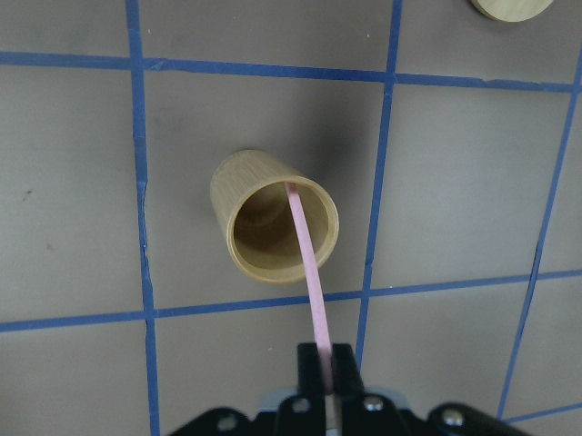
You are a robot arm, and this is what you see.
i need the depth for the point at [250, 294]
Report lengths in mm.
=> Roughly 450 mm from the viewpoint.
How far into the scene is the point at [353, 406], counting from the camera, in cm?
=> It's about 11.4 cm away.
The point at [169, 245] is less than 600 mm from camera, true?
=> yes
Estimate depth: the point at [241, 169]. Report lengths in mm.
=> I'd say 340 mm.
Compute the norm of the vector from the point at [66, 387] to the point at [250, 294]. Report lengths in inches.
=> That's roughly 8.1 in.
